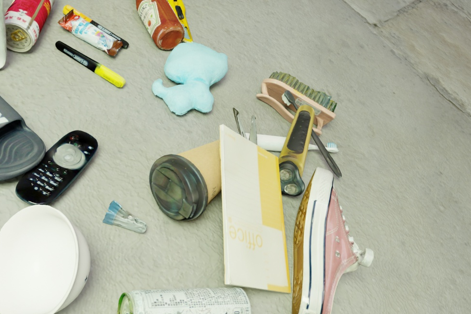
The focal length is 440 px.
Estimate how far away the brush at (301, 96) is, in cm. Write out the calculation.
Opposite edges: (262, 82), (332, 120)
Real size parallel to the image plane ≈ 14.9 cm
Size in the image = √((332 - 262)² + (120 - 82)²) = 80 px
Depth = focal length · real size / size in the image = 440 · 14.9 / 80 = 82.0 cm
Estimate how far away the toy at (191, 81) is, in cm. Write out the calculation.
Opposite edges: (204, 45), (175, 114)
Real size parallel to the image plane ≈ 12.9 cm
Size in the image = √((204 - 175)² + (114 - 45)²) = 75 px
Depth = focal length · real size / size in the image = 440 · 12.9 / 75 = 75.7 cm
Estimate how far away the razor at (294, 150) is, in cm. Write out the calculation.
Opposite edges: (302, 105), (290, 195)
Real size parallel to the image plane ≈ 15.0 cm
Size in the image = √((302 - 290)² + (195 - 105)²) = 91 px
Depth = focal length · real size / size in the image = 440 · 15.0 / 91 = 72.5 cm
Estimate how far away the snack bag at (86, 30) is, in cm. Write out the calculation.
Opposite edges: (63, 16), (118, 51)
Real size parallel to the image plane ≈ 10.8 cm
Size in the image = √((118 - 63)² + (51 - 16)²) = 65 px
Depth = focal length · real size / size in the image = 440 · 10.8 / 65 = 73.1 cm
